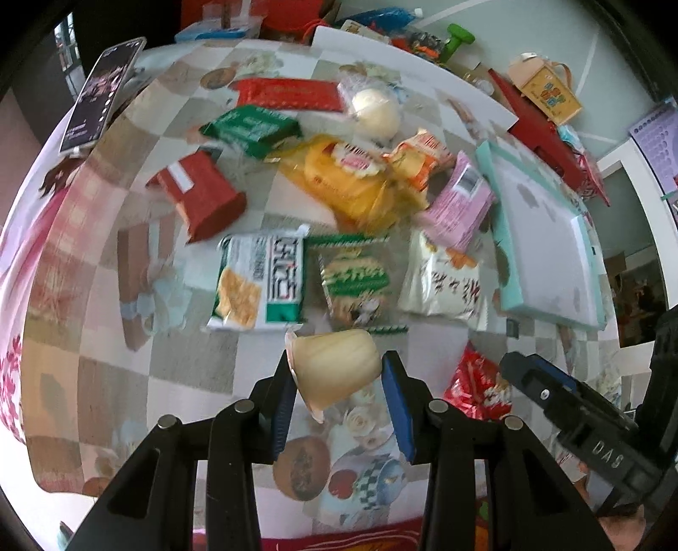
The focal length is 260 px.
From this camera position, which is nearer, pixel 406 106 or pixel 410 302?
pixel 410 302

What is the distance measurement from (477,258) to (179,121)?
1.088 feet

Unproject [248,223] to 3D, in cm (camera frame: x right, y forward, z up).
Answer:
(-6.6, 18.1, 5.1)

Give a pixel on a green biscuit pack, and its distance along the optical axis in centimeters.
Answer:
(356,282), 17.2 centimeters

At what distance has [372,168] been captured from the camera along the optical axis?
0.167 metres

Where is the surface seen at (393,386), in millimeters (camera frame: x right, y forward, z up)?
(21, 93, -36)

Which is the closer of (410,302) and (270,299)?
(270,299)

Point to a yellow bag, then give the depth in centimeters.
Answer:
(351, 177), 16.8 centimeters

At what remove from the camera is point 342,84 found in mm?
200

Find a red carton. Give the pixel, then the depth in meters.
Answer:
(204, 193), 0.152 meters

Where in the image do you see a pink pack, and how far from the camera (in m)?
(457, 201), 0.201 m

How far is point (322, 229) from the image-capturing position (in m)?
0.196

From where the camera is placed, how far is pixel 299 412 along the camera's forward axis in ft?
0.527

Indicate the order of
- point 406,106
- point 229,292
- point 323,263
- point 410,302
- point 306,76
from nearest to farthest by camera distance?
point 229,292, point 323,263, point 410,302, point 306,76, point 406,106

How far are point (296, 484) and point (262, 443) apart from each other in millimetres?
123

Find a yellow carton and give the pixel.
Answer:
(546, 91)

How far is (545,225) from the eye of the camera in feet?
0.991

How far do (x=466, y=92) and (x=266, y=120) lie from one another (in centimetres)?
39.5

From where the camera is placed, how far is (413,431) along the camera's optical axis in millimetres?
66

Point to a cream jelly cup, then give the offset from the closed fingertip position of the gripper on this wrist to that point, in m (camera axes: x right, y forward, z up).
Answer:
(334, 366), offset (-0.001, -0.037, 0.007)

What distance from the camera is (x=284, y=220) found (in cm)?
18.9

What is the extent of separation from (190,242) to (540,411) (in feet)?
1.293

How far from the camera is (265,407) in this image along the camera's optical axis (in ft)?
0.250
